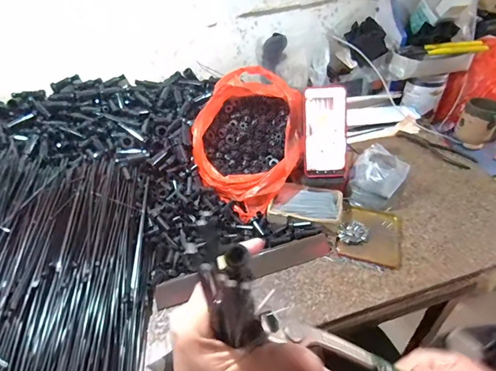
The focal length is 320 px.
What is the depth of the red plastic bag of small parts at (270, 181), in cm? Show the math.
Opposite edges: (282, 78), (209, 187)
Actual span across the view ≈ 25.4 cm
Span in pixels = √((282 - 209)² + (187 - 78)²) = 131 px
Distance from the camera = focal length · actual span / span in pixels = 320 · 25.4 / 131 = 62.0 cm
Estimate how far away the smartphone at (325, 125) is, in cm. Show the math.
Opposite edges: (325, 86), (325, 177)
Actual span across the view ≈ 16.7 cm
Span in pixels = 177 - 86 = 91 px
Distance from the camera = focal length · actual span / span in pixels = 320 · 16.7 / 91 = 58.7 cm
